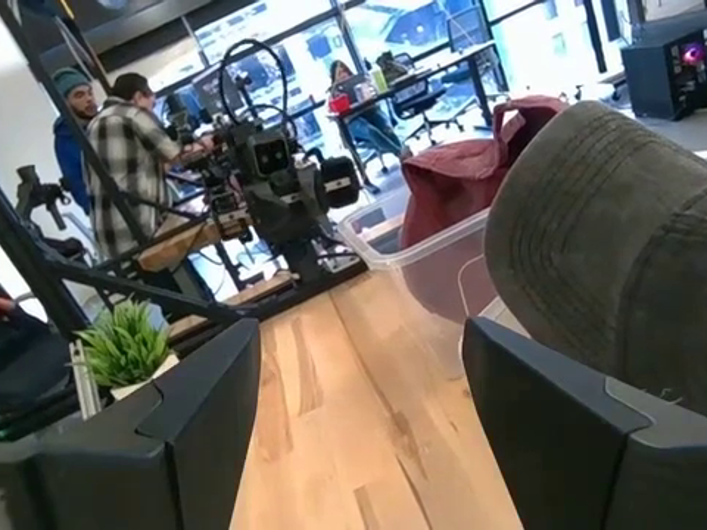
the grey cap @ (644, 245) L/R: Right
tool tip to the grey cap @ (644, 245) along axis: 0.110 m
